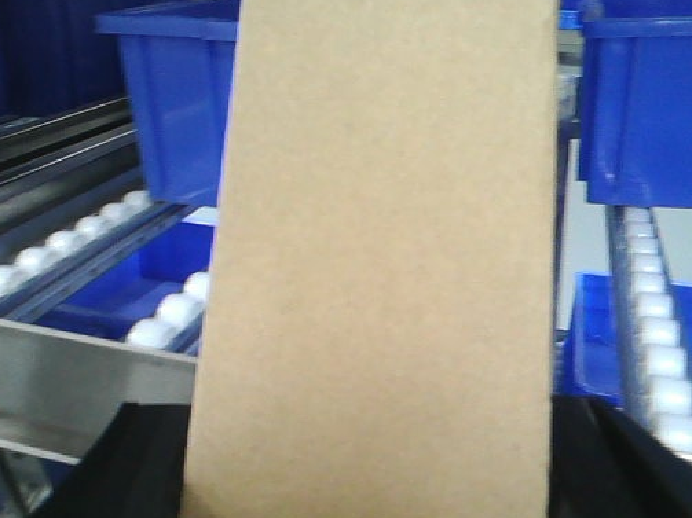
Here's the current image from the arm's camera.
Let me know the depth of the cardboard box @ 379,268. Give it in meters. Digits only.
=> 0.097
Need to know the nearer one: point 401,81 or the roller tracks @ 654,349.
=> point 401,81
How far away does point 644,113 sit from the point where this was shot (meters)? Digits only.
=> 0.631
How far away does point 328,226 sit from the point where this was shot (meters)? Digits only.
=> 0.099
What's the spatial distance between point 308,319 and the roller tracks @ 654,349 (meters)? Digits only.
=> 0.412
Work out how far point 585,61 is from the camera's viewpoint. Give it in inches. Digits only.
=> 25.0
